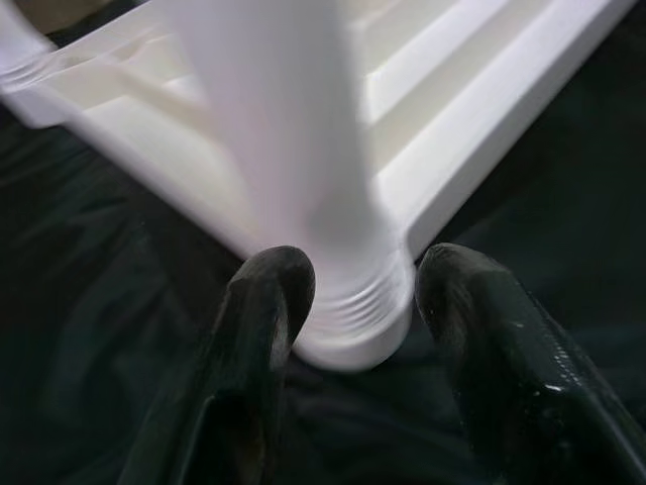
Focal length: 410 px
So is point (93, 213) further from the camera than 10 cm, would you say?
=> Yes.
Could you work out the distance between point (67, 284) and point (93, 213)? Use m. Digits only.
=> 0.047
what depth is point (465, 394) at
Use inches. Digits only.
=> 2.8
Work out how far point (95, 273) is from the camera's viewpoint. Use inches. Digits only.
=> 8.6
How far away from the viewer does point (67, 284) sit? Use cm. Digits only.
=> 21.9
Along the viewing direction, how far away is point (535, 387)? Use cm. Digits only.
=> 5.5
